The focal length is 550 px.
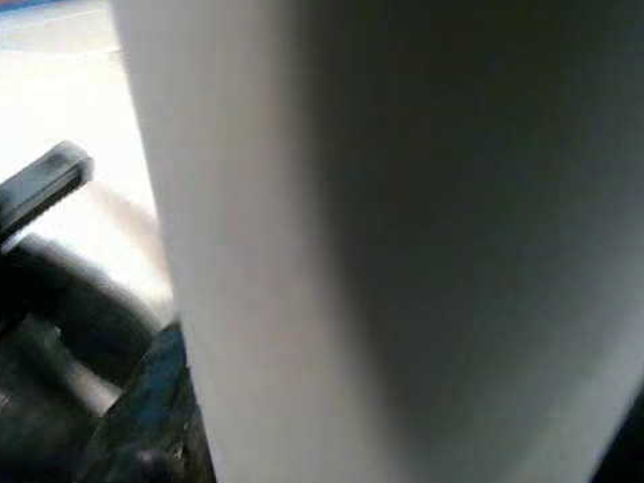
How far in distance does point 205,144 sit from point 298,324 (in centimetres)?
2.3

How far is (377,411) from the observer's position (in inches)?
2.61

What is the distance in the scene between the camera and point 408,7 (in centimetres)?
4.3

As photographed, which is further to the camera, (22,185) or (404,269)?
(22,185)

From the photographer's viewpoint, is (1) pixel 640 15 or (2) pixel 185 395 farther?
(2) pixel 185 395

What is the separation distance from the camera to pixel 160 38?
0.171ft

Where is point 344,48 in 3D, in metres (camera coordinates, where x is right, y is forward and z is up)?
(0.002, 0.046, 0.017)

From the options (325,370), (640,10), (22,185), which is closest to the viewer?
(640,10)

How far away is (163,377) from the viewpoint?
65mm

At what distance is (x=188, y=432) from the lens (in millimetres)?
62

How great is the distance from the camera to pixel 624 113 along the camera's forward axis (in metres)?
0.048

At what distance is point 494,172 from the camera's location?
0.163 feet

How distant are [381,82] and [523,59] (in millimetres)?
12

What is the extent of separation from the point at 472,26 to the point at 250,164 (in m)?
0.024

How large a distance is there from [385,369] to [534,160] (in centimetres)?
2.9

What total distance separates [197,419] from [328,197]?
0.031m

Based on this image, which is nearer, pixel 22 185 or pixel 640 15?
pixel 640 15

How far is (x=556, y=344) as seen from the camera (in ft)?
0.203

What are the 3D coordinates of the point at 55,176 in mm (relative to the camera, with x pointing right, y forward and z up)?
(-64, 127, 16)

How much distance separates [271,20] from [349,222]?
2.0cm

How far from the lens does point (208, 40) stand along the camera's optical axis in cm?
4.9

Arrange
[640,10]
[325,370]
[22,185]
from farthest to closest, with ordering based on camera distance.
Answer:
[22,185] > [325,370] > [640,10]

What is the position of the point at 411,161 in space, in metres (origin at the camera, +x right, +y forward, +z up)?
(0.008, 0.049, 0.007)
